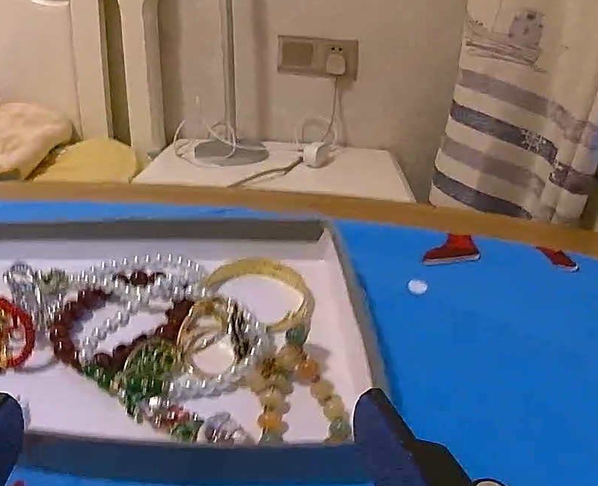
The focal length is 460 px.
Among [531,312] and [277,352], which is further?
[531,312]

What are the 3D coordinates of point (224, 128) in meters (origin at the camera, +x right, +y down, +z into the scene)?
(-0.163, -0.266, 1.035)

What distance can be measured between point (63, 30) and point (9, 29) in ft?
0.52

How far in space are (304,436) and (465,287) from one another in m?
0.17

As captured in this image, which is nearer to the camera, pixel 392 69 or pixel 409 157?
pixel 392 69

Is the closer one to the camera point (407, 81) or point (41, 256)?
point (41, 256)

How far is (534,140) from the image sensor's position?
0.67 metres

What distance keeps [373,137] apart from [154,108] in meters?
0.51

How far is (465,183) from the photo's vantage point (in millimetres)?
731

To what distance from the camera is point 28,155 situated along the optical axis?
2.698ft

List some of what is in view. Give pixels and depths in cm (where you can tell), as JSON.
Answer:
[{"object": "red cord", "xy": [14, 336]}, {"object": "yellow bangle", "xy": [262, 280]}, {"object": "white pearl string", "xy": [128, 306]}, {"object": "grey tray", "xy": [111, 459], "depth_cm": 14.7}, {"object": "blue cartoon cloth", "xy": [525, 351], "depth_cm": 24.8}]

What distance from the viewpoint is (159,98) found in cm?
98.5

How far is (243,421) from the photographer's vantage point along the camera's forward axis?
0.19 metres

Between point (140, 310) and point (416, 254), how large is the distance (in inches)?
7.70

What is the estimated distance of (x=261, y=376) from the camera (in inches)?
8.04

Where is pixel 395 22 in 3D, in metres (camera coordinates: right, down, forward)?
(0.234, -0.481, 0.927)

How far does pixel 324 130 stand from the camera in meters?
1.04

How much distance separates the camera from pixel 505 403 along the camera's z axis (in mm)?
213
